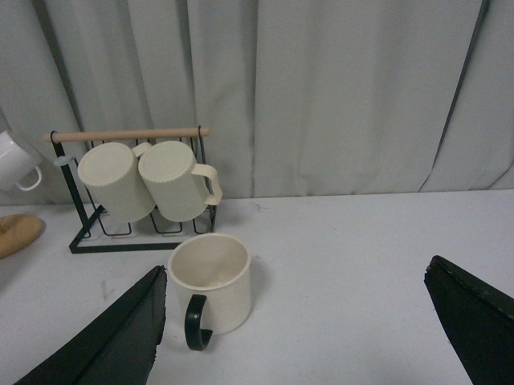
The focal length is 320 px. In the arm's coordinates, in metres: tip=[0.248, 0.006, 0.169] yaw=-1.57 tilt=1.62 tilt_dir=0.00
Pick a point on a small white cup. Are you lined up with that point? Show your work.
Small white cup: at (108, 168)
Spot straight below the gripper: below the picture
Gap right in the picture ≈ -0.207 m
Gap up in the picture ≈ 0.303 m
Picture right, in the arm's axes = (cos(yaw), sin(yaw)) = (cos(-1.57), sin(-1.57)) = (0.001, -1.000)
Picture up, in the arm's axes = (-sin(yaw), cos(yaw)) = (1.000, 0.001)
Move = gap right · picture right + gap up · picture up = -0.207 · (0.001, -1.000) + 0.303 · (1.000, 0.001) = (0.303, 0.207) m
New position = tip + move = (0.248, 0.006) + (0.303, 0.207) = (0.551, 0.213) m
Length of the move = √(0.303² + 0.207²) = 0.367 m
Lined up (within 0.02 m)? 0.367 ≥ 0.02, so no
